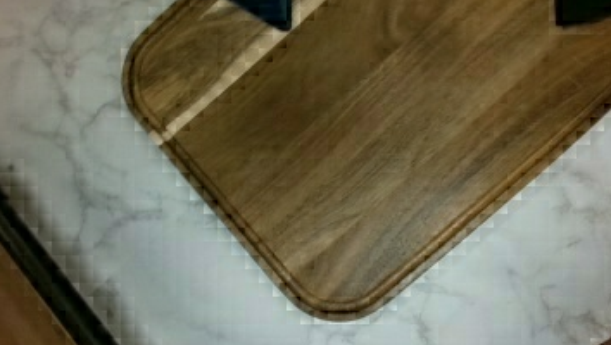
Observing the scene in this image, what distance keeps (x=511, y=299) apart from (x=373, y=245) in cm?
11.9

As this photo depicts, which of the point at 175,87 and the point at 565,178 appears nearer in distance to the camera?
the point at 565,178

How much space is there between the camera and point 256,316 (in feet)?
1.48

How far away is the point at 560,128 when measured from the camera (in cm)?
42.8

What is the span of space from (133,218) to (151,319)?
89 mm

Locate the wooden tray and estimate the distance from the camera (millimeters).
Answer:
[390, 138], 439 millimeters

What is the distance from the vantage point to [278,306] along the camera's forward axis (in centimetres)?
45.0

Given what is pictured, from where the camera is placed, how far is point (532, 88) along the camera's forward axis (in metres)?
0.43

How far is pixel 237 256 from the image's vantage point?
18.03 inches

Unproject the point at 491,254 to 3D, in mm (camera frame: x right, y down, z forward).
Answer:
(152, 67, 435)

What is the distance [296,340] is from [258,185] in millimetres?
133

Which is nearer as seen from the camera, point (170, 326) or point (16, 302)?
point (16, 302)

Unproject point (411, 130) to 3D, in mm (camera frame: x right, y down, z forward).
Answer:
(88, -35, 438)

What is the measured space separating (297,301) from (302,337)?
0.04 meters

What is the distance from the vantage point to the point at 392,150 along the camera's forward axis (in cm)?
43.8

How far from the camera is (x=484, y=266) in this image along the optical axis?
0.43 metres

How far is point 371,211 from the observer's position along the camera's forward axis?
436 mm
